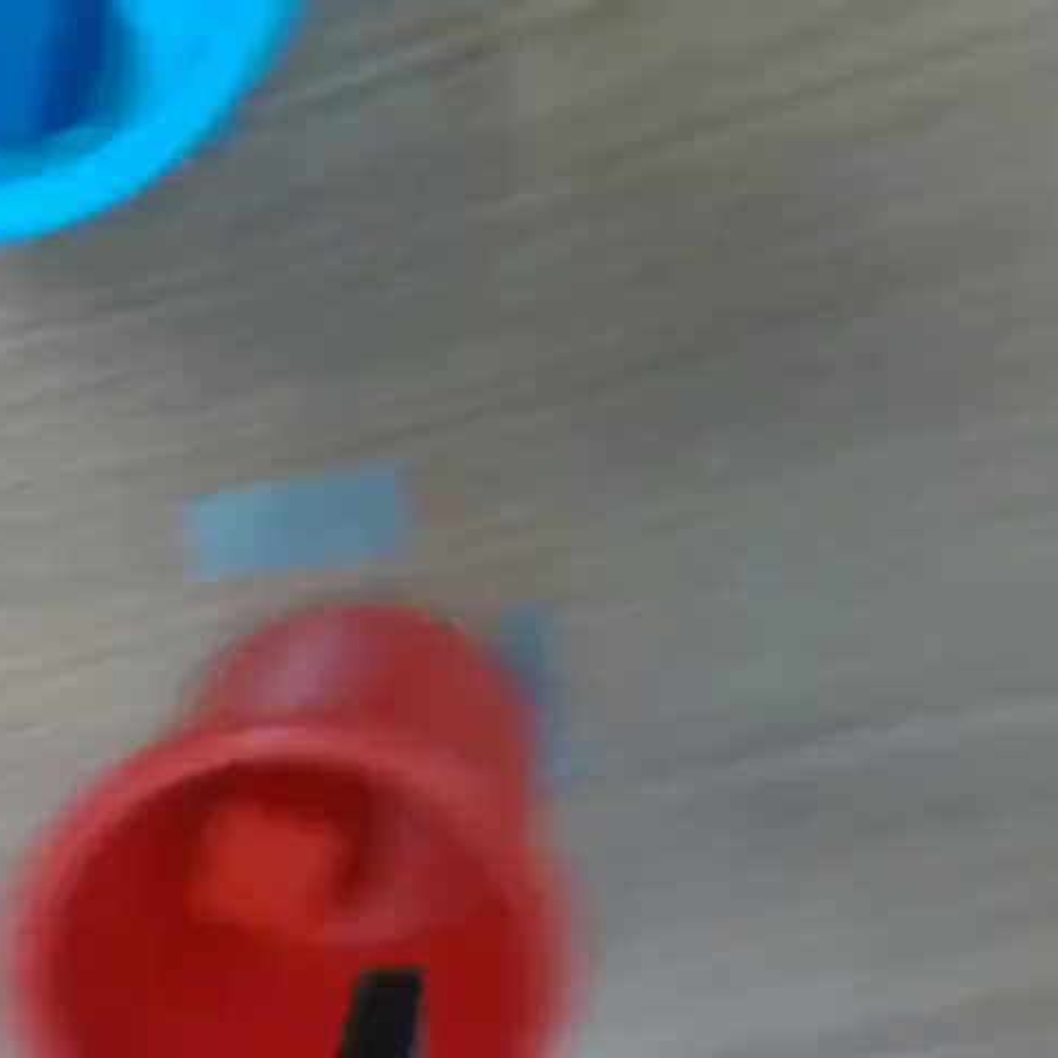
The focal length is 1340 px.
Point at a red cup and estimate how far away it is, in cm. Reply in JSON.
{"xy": [338, 825], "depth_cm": 26.3}
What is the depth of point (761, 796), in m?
0.297
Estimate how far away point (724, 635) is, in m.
0.284
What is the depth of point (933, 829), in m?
0.299
